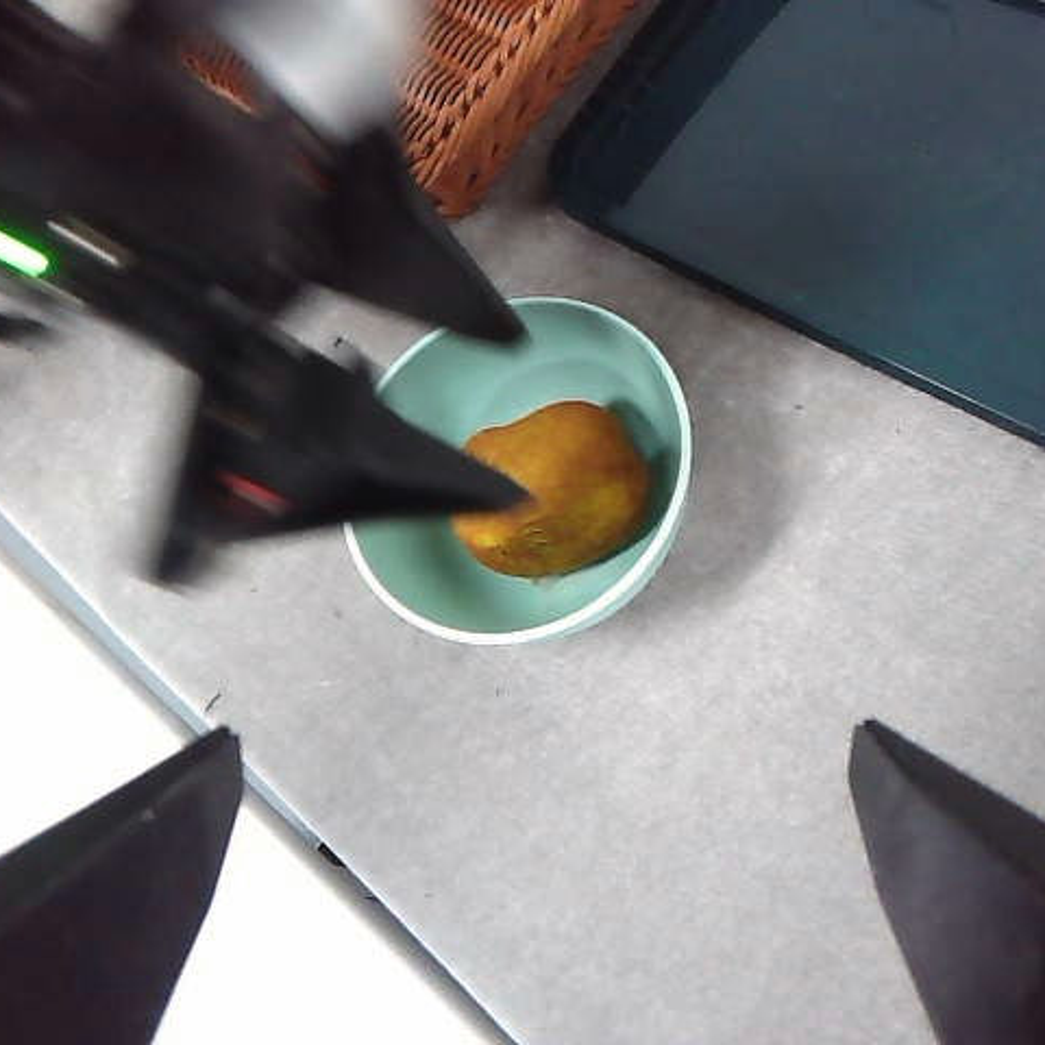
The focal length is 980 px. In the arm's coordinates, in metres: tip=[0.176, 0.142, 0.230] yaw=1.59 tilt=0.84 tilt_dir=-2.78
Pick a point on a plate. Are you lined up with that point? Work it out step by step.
Plate: at (921, 197)
Where the gripper would land if lowered straight down: (772, 870)
Gap right in the picture ≈ 0.073 m
Gap up in the picture ≈ 0.231 m
Picture right, in the arm's axes = (cos(yaw), sin(yaw)) = (cos(1.59), sin(1.59)) = (-0.019, 1.000)
Picture up, in the arm's axes = (-sin(yaw), cos(yaw)) = (-1.000, -0.019)
Move = gap right · picture right + gap up · picture up = 0.073 · (-0.019, 1.000) + 0.231 · (-1.000, -0.019) = (-0.232, 0.069) m
Goal = tip + move = (0.176, 0.142) + (-0.232, 0.069) = (-0.056, 0.211) m
Length of the move = √((-0.232)² + 0.069²) = 0.242 m
Lined up (within 0.02 m)? 0.242 ≥ 0.02, so no
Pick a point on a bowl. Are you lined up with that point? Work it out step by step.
Bowl: at (403, 599)
Where the gripper would land if lowered straight down: (772, 870)
Gap right in the picture ≈ -0.106 m
Gap up in the picture ≈ 0.081 m
Picture right, in the arm's axes = (cos(yaw), sin(yaw)) = (cos(1.59), sin(1.59)) = (-0.019, 1.000)
Picture up, in the arm's axes = (-sin(yaw), cos(yaw)) = (-1.000, -0.019)
Move = gap right · picture right + gap up · picture up = -0.106 · (-0.019, 1.000) + 0.081 · (-1.000, -0.019) = (-0.079, -0.108) m
Goal = tip + move = (0.176, 0.142) + (-0.079, -0.108) = (0.097, 0.034) m
Length of the move = √((-0.079)² + (-0.108)²) = 0.134 m
Lined up (within 0.02 m)? 0.134 ≥ 0.02, so no
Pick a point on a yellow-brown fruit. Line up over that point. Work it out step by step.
Yellow-brown fruit: at (560, 482)
Where the gripper would land if lowered straight down: (772, 870)
Gap right in the picture ≈ -0.051 m
Gap up in the picture ≈ 0.116 m
Picture right, in the arm's axes = (cos(yaw), sin(yaw)) = (cos(1.59), sin(1.59)) = (-0.019, 1.000)
Picture up, in the arm's axes = (-sin(yaw), cos(yaw)) = (-1.000, -0.019)
Move = gap right · picture right + gap up · picture up = -0.051 · (-0.019, 1.000) + 0.116 · (-1.000, -0.019) = (-0.115, -0.053) m
Goal = tip + move = (0.176, 0.142) + (-0.115, -0.053) = (0.061, 0.089) m
Length of the move = √((-0.115)² + (-0.053)²) = 0.127 m
Lined up before the move (within 0.02 m)? 0.127 ≥ 0.02, so no
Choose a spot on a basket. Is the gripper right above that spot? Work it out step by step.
Basket: at (486, 66)
Where the gripper would land if lowered straight down: (772, 870)
Gap right in the picture ≈ -0.072 m
Gap up in the picture ≈ 0.275 m
Picture right, in the arm's axes = (cos(yaw), sin(yaw)) = (cos(1.59), sin(1.59)) = (-0.019, 1.000)
Picture up, in the arm's axes = (-sin(yaw), cos(yaw)) = (-1.000, -0.019)
Move = gap right · picture right + gap up · picture up = -0.072 · (-0.019, 1.000) + 0.275 · (-1.000, -0.019) = (-0.274, -0.077) m
Goal = tip + move = (0.176, 0.142) + (-0.274, -0.077) = (-0.098, 0.065) m
Length of the move = √((-0.274)² + (-0.077)²) = 0.285 m
Lined up (within 0.02 m)? 0.285 ≥ 0.02, so no
